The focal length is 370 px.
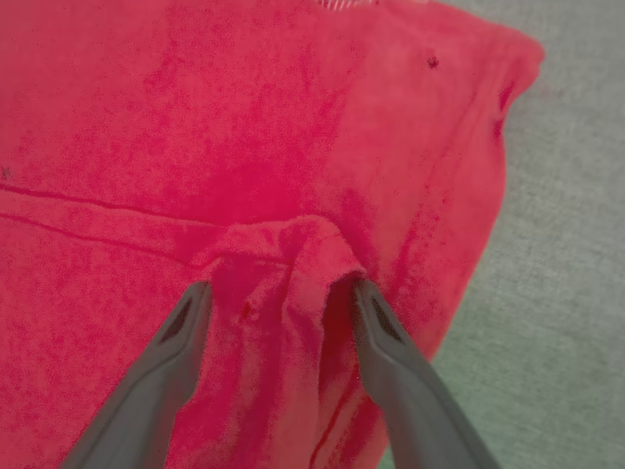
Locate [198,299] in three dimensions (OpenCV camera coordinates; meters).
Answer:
(-0.029, 0.017, 0.095)

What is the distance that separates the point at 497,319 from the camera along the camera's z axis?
12.5cm

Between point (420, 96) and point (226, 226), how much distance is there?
3.09 inches

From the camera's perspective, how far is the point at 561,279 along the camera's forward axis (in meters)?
0.128

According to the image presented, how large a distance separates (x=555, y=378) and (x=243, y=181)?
11.6 cm

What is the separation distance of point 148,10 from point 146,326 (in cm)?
12.1

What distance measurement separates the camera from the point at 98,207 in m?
0.124

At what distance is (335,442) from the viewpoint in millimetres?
114

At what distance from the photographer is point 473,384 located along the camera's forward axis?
0.121 metres

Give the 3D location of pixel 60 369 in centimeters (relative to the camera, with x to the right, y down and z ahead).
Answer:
(-8.3, 4.5, 11.5)

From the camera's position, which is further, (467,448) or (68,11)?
(68,11)

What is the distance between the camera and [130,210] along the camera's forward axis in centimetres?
12.4

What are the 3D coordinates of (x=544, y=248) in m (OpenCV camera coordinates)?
(0.076, 0.005, 0.130)

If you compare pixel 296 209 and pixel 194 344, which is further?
pixel 296 209

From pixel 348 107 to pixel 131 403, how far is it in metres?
0.111

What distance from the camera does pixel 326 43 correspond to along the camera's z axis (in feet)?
0.453

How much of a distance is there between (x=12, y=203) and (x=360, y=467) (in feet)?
0.483

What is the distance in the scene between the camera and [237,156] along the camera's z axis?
129 mm

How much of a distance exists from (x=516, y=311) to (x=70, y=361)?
0.145 m

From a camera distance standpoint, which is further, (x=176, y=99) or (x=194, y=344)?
(x=176, y=99)

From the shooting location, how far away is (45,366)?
116 mm
